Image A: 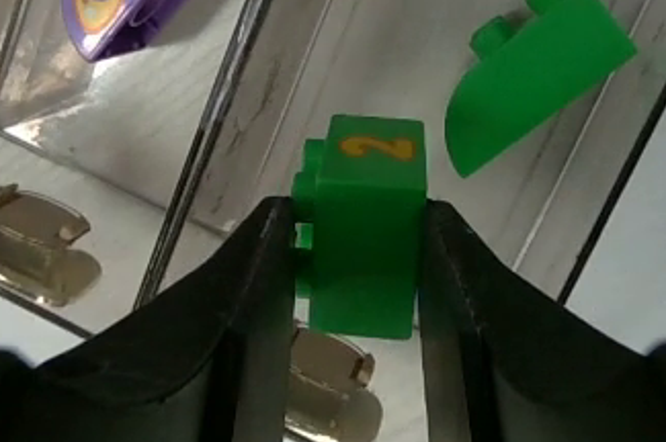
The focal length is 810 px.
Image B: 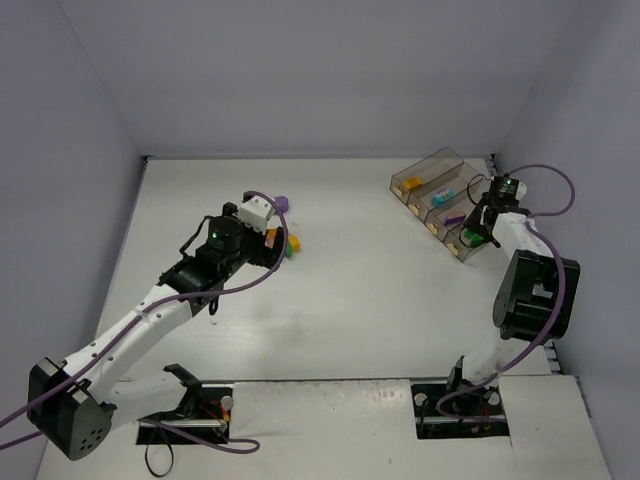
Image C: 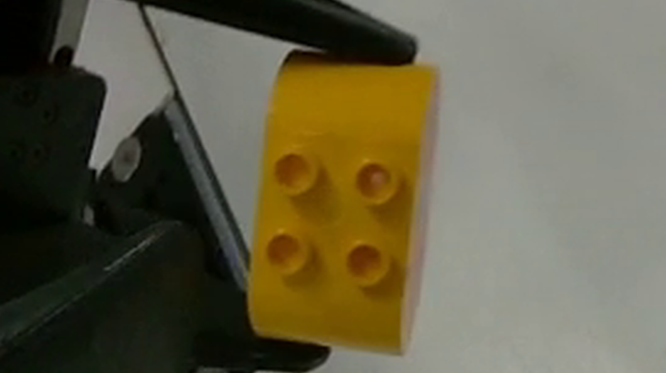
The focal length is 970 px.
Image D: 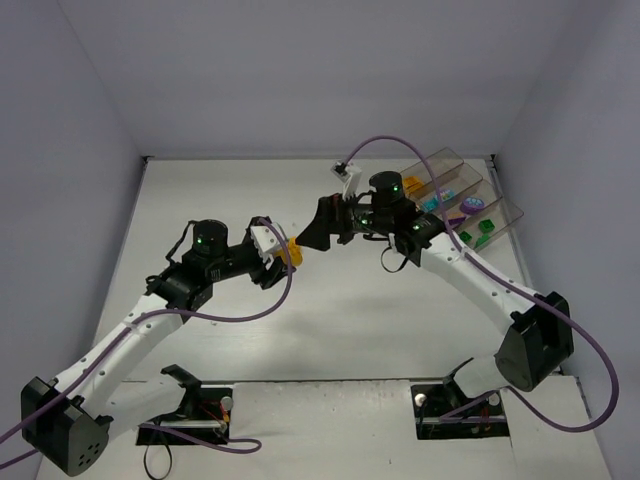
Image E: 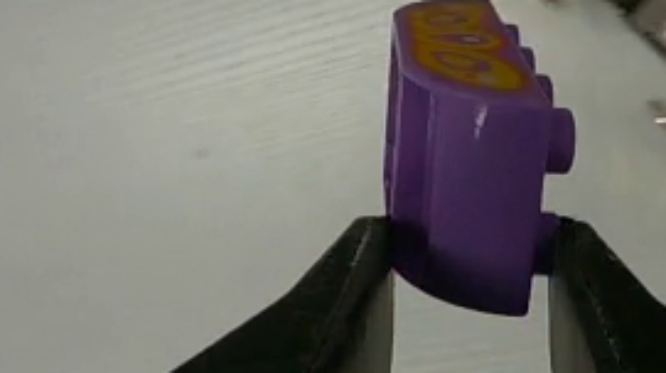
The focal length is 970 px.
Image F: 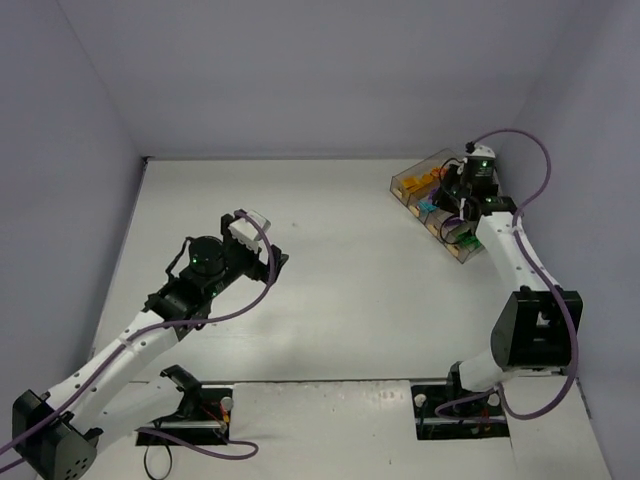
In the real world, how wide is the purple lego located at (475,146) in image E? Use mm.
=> Around 27 mm.
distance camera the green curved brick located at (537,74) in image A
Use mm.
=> Around 172 mm.
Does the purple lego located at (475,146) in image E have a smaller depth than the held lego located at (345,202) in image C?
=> Yes.
